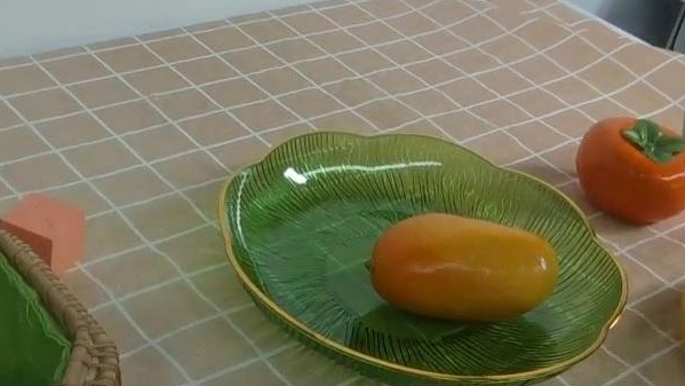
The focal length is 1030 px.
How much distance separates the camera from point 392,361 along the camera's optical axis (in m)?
0.531

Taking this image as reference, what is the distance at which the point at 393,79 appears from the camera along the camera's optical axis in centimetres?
89.2

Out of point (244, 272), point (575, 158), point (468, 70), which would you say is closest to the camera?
point (244, 272)

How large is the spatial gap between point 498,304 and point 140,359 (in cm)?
20.5

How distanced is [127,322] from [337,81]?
35.7 cm

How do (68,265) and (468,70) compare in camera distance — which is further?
(468,70)

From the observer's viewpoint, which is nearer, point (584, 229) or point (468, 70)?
point (584, 229)

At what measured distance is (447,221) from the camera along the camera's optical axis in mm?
612

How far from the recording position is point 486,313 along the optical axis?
601 millimetres

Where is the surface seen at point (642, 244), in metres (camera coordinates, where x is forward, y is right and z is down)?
(0.747, 0.211, 0.037)

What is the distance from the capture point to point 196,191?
69.4 centimetres

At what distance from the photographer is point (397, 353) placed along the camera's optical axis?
59.6 cm

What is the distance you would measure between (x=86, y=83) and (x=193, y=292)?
0.256 m

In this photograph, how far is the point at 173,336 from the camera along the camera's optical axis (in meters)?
0.572

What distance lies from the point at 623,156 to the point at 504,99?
0.181 m

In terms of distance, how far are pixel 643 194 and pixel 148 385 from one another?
38.6 centimetres

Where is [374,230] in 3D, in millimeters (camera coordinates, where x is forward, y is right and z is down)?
(693, 21, 25)

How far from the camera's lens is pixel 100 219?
64.9 cm

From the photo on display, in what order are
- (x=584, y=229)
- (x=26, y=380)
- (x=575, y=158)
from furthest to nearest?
(x=575, y=158) > (x=584, y=229) > (x=26, y=380)

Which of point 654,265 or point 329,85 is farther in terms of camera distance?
point 329,85

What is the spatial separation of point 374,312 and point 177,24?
0.390m

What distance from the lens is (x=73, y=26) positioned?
830 mm

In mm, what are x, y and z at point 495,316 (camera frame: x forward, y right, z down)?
(604, 89, 72)
